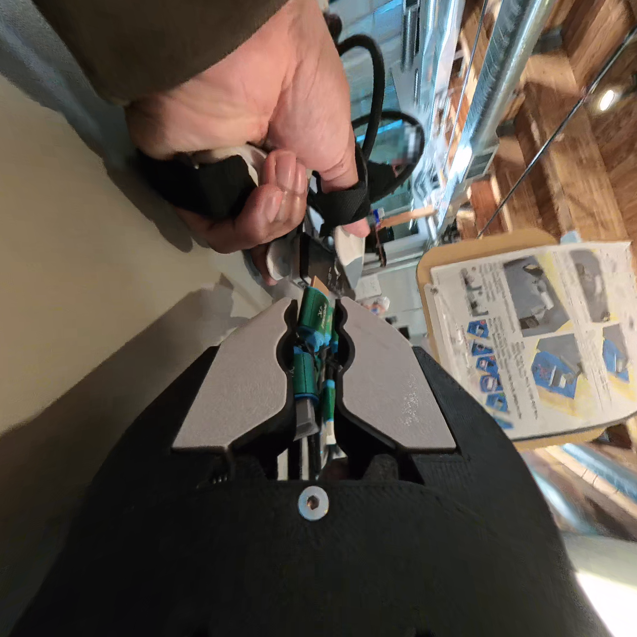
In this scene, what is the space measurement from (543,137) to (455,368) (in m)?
3.83

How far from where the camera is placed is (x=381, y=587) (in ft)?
0.13

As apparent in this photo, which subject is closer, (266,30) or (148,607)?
(148,607)

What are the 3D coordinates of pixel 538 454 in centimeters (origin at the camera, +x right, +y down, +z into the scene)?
(336.0, 207.0, 407.3)

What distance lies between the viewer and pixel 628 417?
41.0 cm

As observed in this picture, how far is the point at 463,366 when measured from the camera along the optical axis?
0.42 metres

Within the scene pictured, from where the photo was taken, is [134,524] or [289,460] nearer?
[134,524]

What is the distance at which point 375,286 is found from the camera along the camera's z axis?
2.84m

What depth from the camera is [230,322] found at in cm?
16.6

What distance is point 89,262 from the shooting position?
94 millimetres

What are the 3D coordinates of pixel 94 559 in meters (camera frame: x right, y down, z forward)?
(-0.039, 0.042, 0.046)

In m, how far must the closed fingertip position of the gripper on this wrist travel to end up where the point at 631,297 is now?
0.65

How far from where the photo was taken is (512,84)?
2731 millimetres

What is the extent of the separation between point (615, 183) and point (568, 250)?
11.472 feet

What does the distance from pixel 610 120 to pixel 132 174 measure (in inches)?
161.89

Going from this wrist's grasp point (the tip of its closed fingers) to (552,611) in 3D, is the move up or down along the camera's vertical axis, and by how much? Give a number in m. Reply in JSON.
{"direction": "down", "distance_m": 0.051}

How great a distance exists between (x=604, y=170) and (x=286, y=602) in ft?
13.70

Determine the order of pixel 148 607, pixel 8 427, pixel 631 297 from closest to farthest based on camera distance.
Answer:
pixel 148 607 < pixel 8 427 < pixel 631 297

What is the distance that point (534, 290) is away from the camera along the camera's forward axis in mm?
423

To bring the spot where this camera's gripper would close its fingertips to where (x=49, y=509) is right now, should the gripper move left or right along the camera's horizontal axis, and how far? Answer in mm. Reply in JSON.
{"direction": "left", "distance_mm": 71}

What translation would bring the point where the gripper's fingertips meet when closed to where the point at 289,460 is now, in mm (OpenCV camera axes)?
(-19, 108, 44)

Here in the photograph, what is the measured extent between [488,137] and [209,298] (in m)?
4.54

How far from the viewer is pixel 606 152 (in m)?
2.62

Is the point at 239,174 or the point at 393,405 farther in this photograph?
the point at 239,174

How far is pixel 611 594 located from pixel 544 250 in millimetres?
487

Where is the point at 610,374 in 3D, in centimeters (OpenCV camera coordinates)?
(45.3, 8.7, 41.4)

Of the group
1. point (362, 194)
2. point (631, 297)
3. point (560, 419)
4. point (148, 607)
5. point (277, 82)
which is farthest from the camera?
point (631, 297)
